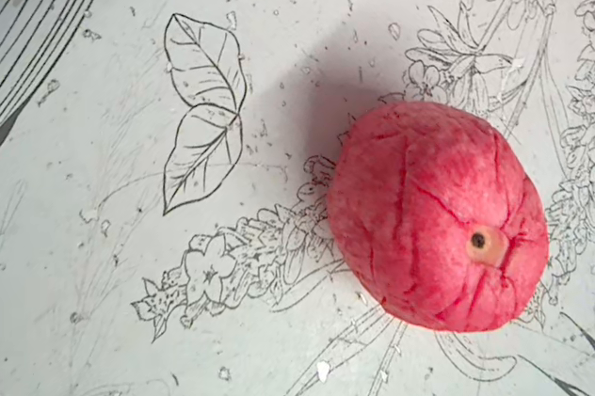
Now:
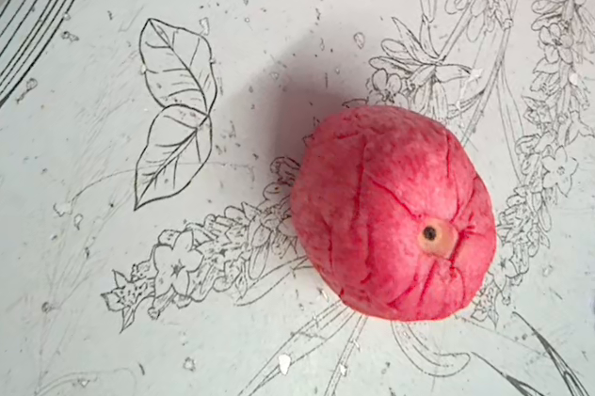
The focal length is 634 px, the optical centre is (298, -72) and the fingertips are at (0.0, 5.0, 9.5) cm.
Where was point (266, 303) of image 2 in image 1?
[303, 308]
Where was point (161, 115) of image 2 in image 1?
[189, 115]
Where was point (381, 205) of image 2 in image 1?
[426, 213]
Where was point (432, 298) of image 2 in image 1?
[483, 310]
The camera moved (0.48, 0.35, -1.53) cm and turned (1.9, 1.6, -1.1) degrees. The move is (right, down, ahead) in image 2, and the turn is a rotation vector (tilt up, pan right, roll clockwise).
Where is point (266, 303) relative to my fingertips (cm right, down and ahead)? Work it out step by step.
Same point in image 1: (303, 308)
Lens distortion: small
Without the rotation = (303, 308) rotated by (-1.9, -1.6, 1.1) degrees = (278, 337)
Disparity in y = 337 − 303 = 34 px
Pixels from centre = 337 − (-72) = 409 px
Depth = (focal length × move down − pixels from centre × move ahead) ÷ disparity = (634 × 0.35 − 409 × (-1.53)) ÷ 34 = (221.9 − (-625.77)) ÷ 34 = 847.67 ÷ 34 = 24.9 cm
Right of the camera ≈ -1.2 cm
Down from the camera ≈ 13.8 cm
Offset = (right, down, depth) − fingertips = (-1.2, 13.8, 24.9) − (0.0, 5.0, 9.5) = (-1.2, 8.8, 15.4) cm
If I closed now, would that point be between the fingertips? no
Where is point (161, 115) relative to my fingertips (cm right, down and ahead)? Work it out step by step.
Same point in image 1: (189, 115)
Lens distortion: small
Without the rotation = (189, 115) rotated by (-1.9, -1.6, 1.1) degrees = (166, 137)
Disparity in y = 137 − 115 = 22 px
Pixels from centre = 137 − (-72) = 209 px
Depth = (focal length × move down − pixels from centre × move ahead) ÷ disparity = (634 × 0.35 − 209 × (-1.53)) ÷ 22 = (221.9 − (-319.77)) ÷ 22 = 541.67 ÷ 22 = 24.6 cm
Right of the camera ≈ -5.3 cm
Down from the camera ≈ 6.8 cm
Offset = (right, down, depth) − fingertips = (-5.3, 6.8, 24.6) − (0.0, 5.0, 9.5) = (-5.3, 1.8, 15.1) cm
If I closed now, would that point be between the fingertips? no
